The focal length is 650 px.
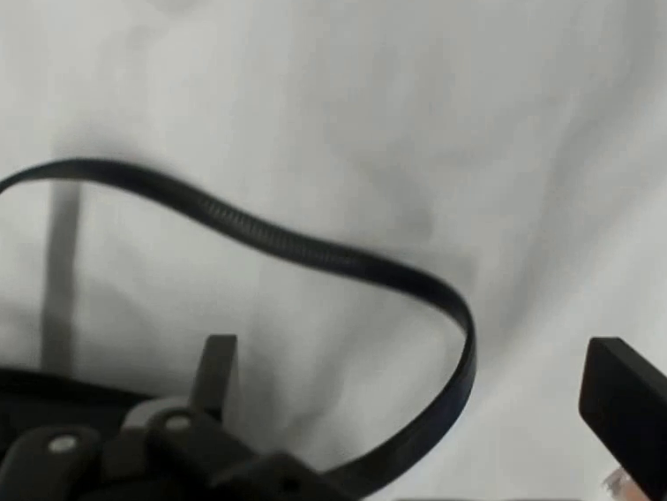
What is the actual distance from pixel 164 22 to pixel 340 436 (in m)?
0.225

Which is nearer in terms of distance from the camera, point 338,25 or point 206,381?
point 206,381

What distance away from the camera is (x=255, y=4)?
298 mm

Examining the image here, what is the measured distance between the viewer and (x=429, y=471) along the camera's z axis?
1.141 ft

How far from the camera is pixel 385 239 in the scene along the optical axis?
1.059 feet

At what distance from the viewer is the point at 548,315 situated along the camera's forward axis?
13.13 inches

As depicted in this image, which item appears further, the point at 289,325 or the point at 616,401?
the point at 289,325

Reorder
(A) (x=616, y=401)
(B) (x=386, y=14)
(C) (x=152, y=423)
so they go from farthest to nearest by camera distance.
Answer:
1. (B) (x=386, y=14)
2. (A) (x=616, y=401)
3. (C) (x=152, y=423)

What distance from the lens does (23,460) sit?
9.8 centimetres

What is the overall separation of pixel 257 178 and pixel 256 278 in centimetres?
5.1

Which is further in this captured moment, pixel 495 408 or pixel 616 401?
pixel 495 408

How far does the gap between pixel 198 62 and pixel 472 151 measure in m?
0.136

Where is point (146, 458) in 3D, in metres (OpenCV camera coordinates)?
(-0.032, 0.036, 0.108)

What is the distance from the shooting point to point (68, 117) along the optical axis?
304 millimetres

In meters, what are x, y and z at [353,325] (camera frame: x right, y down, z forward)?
(0.010, 0.038, 0.331)

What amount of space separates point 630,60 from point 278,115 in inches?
6.44

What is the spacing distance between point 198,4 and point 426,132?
12.1cm

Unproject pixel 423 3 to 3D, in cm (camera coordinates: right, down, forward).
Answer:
(4.0, -11.2, 30.0)

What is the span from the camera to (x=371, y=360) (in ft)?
1.098

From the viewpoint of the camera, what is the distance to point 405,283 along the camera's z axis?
32.4cm

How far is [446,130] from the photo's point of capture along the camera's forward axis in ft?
1.026

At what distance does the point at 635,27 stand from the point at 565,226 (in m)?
0.094

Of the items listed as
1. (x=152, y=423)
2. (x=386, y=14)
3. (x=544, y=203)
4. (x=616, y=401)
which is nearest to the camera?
(x=152, y=423)
